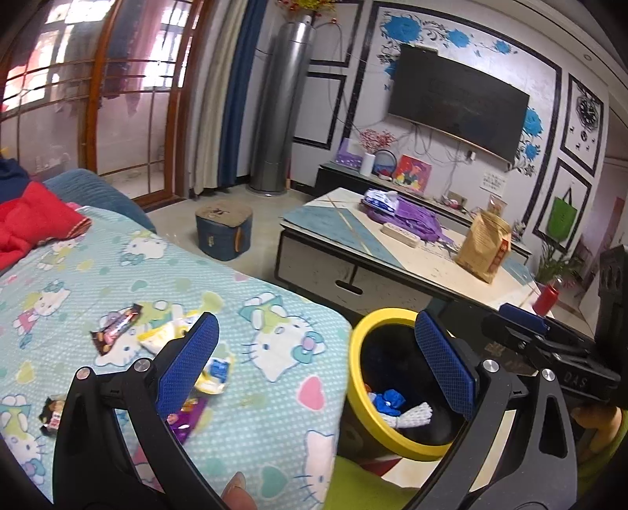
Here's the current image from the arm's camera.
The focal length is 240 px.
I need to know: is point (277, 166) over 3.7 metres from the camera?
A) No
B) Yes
A) No
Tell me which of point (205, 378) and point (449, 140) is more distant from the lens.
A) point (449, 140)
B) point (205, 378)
A) point (449, 140)
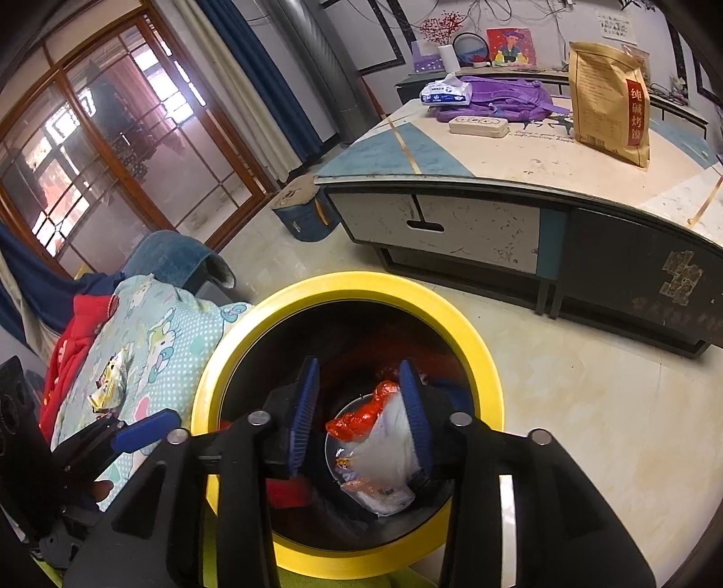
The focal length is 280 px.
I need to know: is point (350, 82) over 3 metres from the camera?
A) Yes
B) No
B) No
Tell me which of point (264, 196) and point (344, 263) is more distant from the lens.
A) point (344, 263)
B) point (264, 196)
B) point (264, 196)
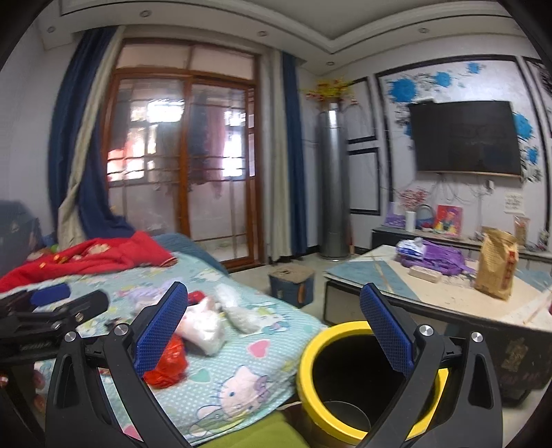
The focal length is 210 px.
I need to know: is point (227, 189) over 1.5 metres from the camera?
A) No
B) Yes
B) Yes
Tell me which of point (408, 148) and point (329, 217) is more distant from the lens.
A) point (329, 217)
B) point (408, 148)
A) point (329, 217)
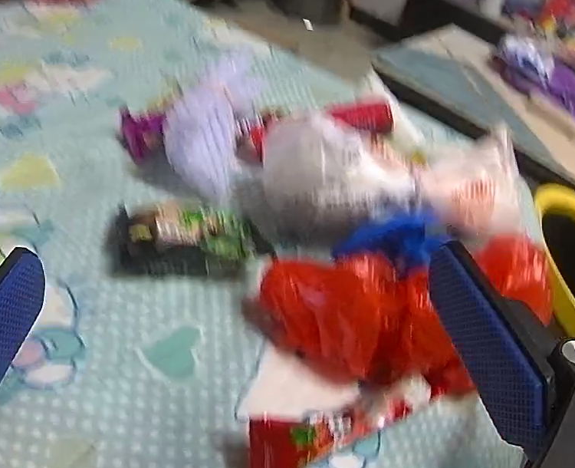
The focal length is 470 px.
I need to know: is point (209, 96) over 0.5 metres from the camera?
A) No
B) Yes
A) No
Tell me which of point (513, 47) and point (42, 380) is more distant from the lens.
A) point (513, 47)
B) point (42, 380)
A) point (513, 47)
